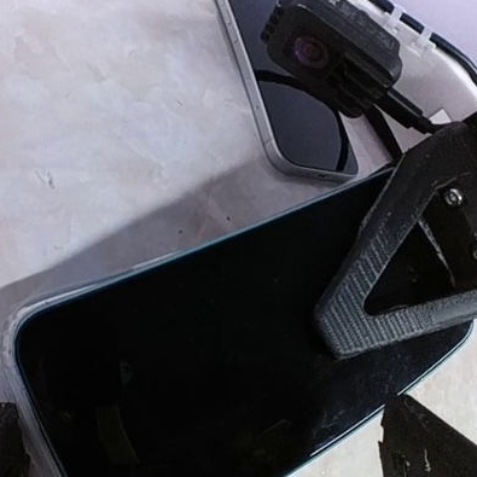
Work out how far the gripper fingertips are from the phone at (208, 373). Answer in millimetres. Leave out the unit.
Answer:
15
